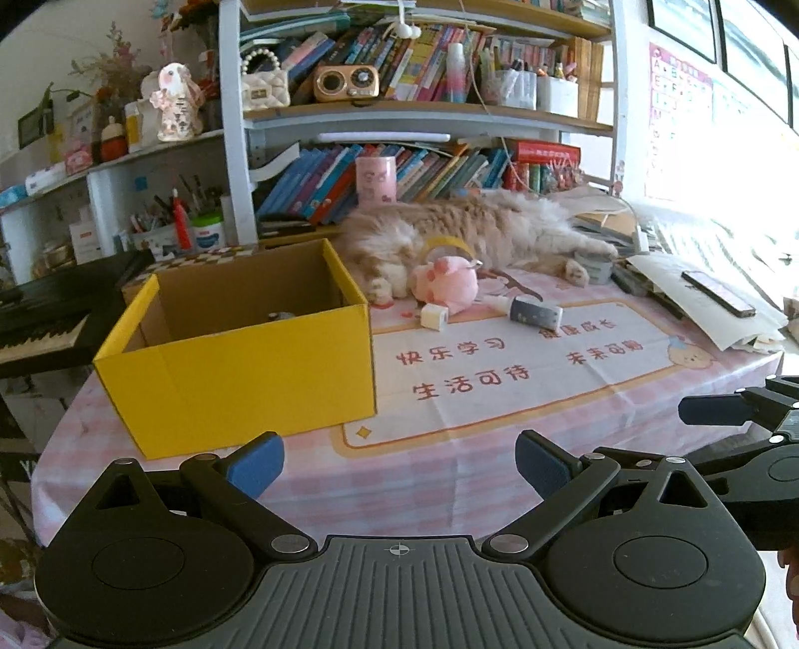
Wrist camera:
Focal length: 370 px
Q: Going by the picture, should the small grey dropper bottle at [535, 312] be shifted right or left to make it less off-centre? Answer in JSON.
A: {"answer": "left"}
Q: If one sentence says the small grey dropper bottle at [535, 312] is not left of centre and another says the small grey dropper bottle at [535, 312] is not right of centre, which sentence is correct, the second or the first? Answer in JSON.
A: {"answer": "the first"}
